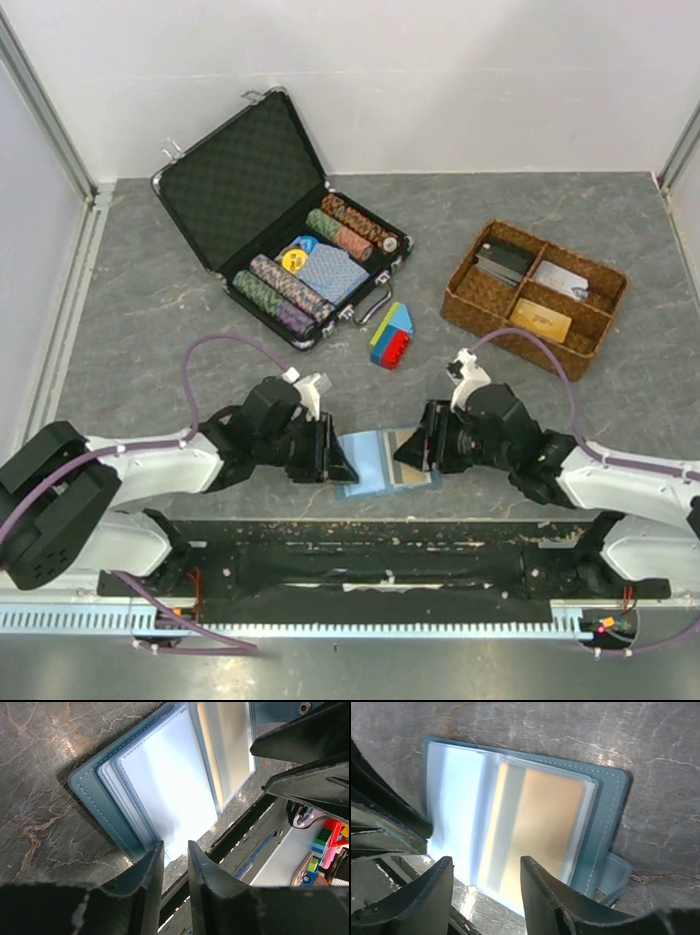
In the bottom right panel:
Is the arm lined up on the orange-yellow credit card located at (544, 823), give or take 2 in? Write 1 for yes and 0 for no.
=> 1
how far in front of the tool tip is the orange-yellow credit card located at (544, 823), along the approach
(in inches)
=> 1.0 in
